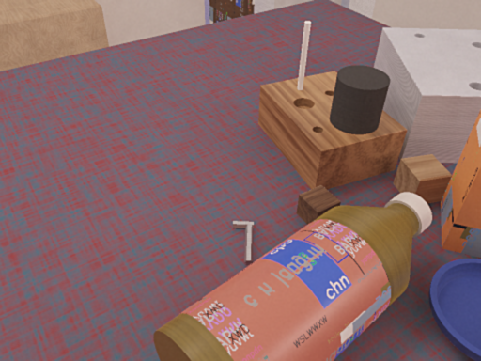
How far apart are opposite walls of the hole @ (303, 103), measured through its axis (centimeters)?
2

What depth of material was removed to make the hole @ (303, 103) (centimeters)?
1

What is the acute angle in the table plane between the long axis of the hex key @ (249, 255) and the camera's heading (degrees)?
1

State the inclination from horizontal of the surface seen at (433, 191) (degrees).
90

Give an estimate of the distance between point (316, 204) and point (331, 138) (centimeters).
6

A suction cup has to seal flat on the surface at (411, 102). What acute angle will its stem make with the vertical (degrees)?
90

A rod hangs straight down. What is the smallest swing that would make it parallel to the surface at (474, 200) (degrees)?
0

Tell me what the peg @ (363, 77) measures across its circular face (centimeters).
4

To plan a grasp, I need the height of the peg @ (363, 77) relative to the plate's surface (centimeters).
4

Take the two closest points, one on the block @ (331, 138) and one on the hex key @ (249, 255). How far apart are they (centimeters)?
7

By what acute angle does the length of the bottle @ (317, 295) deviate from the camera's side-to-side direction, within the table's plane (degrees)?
41

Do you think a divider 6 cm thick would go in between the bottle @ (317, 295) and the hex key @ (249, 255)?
No

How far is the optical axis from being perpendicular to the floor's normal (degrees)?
41

